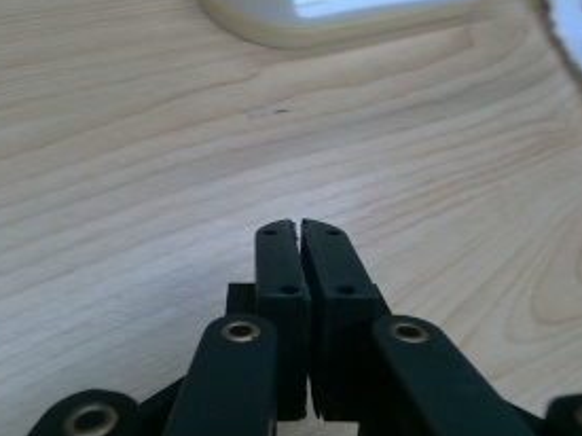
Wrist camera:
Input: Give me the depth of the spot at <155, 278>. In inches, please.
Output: 4.9 inches
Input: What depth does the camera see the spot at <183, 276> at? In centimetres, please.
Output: 12.7 centimetres
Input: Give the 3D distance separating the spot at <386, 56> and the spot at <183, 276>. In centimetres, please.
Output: 14.8 centimetres
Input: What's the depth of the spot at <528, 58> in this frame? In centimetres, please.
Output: 25.3 centimetres
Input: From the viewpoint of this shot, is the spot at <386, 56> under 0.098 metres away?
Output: no
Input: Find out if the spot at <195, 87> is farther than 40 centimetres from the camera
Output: no
